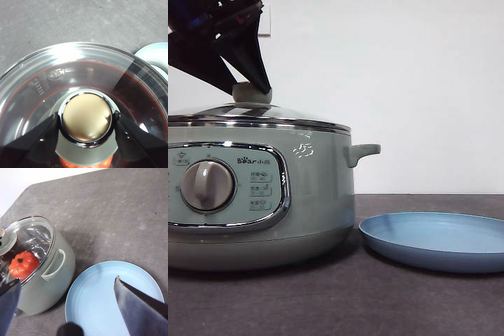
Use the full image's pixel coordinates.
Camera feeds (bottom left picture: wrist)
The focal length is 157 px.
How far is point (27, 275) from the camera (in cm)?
39.7
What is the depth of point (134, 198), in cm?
50.3
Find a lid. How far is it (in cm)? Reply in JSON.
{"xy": [33, 235], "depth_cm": 47.0}
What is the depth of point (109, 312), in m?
0.079
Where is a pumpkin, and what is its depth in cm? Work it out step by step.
Pixel: (24, 265)
Opposite edges: (12, 275), (33, 254)
Span in pixels = sqrt((33 - 12)^2 + (275 - 254)^2) = 30 px
True span ≈ 7.5 cm
Depth = focal length * true span / span in pixels = 157 * 7.5 / 30 = 39.2 cm
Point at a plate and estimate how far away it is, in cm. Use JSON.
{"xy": [107, 297], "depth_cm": 35.6}
